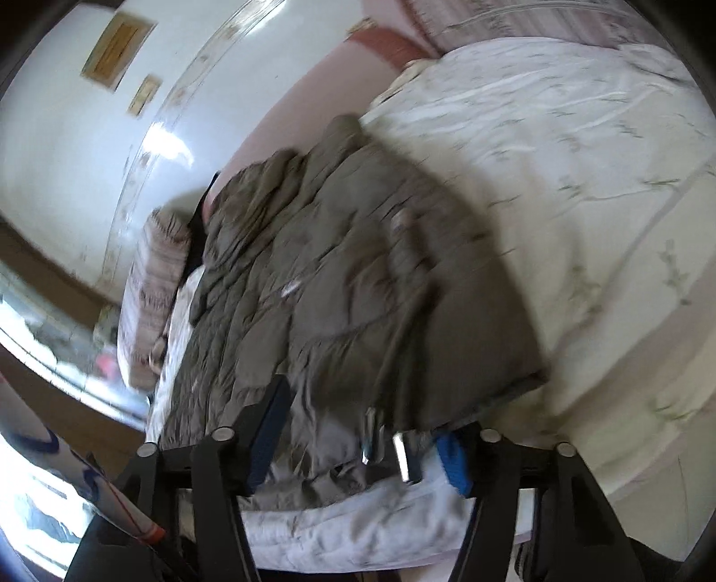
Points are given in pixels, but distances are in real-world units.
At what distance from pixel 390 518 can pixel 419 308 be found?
97 millimetres

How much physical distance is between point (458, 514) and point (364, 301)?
0.346 feet

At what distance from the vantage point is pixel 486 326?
85 mm

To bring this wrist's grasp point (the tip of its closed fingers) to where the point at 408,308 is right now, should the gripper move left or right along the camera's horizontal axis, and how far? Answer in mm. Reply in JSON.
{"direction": "right", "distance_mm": 20}

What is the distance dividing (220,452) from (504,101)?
1.108 feet

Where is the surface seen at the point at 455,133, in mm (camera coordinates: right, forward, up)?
(101, 222, 175)

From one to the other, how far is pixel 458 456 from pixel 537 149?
184mm

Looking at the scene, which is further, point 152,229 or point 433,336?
point 152,229

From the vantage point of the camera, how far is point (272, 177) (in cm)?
38.6

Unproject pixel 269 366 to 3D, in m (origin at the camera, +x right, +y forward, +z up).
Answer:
(-0.059, 0.185, -0.041)

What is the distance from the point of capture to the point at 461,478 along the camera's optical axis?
0.211ft

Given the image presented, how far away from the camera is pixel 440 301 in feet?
0.33

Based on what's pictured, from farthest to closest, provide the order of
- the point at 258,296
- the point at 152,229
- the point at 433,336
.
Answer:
1. the point at 152,229
2. the point at 258,296
3. the point at 433,336

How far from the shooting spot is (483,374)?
3.08 inches

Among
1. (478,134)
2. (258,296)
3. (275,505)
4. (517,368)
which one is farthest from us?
(258,296)

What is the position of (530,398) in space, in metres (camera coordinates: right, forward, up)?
(0.069, 0.087, -0.035)

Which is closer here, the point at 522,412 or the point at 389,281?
the point at 522,412

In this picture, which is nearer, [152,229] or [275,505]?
[275,505]

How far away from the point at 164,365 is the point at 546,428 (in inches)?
43.71

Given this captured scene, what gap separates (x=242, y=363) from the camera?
218 millimetres

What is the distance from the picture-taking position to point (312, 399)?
124 millimetres

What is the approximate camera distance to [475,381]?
79 mm

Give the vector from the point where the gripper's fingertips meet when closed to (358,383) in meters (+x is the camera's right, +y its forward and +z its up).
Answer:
(0.001, -0.017, 0.006)

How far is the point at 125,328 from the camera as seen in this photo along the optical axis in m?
0.88

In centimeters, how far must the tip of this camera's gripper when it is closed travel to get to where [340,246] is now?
10.8

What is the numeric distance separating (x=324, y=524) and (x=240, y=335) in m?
0.21

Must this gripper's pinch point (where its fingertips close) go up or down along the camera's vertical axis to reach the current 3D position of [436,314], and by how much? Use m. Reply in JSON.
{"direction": "up", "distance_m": 0.034}
